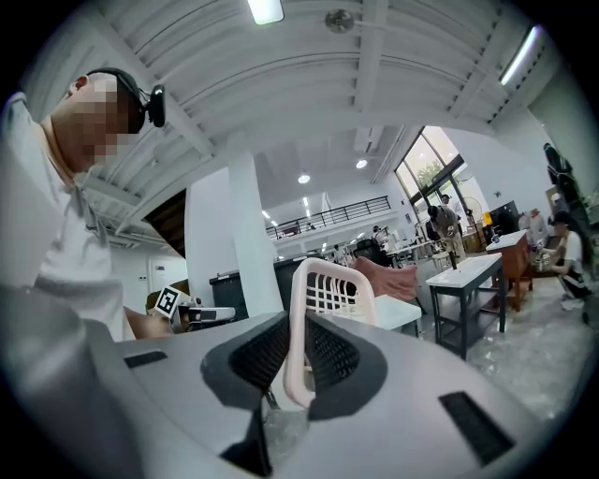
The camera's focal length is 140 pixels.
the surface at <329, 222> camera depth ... 22.6 feet
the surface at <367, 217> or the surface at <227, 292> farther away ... The surface at <367, 217>
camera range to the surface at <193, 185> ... 5.1 feet
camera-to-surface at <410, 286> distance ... 4.2 feet
